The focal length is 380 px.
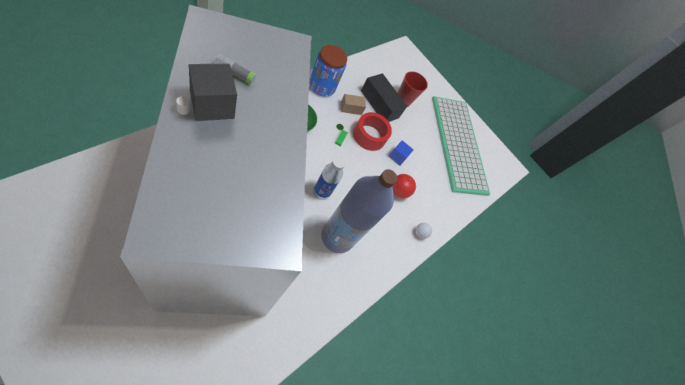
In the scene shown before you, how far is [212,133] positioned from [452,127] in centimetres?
87.0

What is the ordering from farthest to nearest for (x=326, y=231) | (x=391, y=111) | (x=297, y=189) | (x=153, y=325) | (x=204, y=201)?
(x=391, y=111) > (x=326, y=231) > (x=153, y=325) > (x=297, y=189) > (x=204, y=201)

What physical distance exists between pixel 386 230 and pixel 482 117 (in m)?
2.054

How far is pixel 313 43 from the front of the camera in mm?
2531

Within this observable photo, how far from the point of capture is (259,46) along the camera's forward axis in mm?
665

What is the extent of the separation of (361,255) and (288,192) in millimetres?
435

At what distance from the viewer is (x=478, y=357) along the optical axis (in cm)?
188.8

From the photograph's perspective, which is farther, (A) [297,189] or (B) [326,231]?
(B) [326,231]

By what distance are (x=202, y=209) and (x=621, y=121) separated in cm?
248.7

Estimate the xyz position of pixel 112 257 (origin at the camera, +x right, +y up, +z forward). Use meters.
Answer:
(-0.465, -0.132, 0.765)

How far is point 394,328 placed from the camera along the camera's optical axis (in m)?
1.821

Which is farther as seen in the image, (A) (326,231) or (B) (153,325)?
(A) (326,231)

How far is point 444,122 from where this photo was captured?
4.018ft

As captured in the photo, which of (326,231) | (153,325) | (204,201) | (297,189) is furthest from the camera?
(326,231)

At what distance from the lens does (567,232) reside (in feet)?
8.119

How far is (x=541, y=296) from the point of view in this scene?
2179 mm

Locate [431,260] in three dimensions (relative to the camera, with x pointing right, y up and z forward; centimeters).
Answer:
(48.3, -37.1, 205.6)

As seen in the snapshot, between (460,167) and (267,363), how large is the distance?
0.770m

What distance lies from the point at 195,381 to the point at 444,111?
40.44 inches

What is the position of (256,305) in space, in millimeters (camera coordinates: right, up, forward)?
(-161, -212, 708)

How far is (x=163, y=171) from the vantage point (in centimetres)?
50.9

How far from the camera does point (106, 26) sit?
2.085m

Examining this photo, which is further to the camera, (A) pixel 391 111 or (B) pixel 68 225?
(A) pixel 391 111
